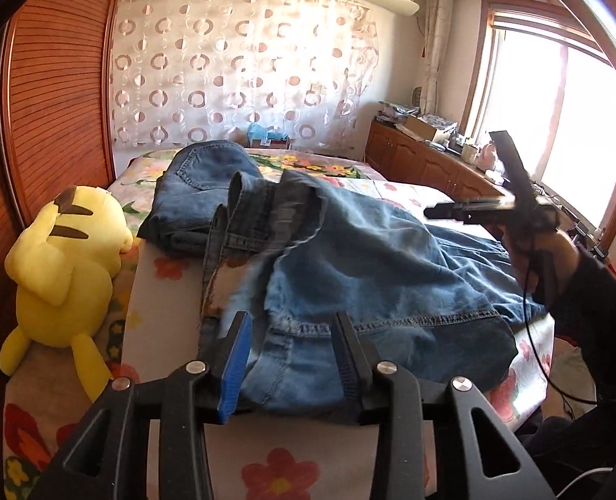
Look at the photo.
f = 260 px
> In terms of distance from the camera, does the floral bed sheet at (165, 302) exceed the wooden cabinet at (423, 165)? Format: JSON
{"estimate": false}
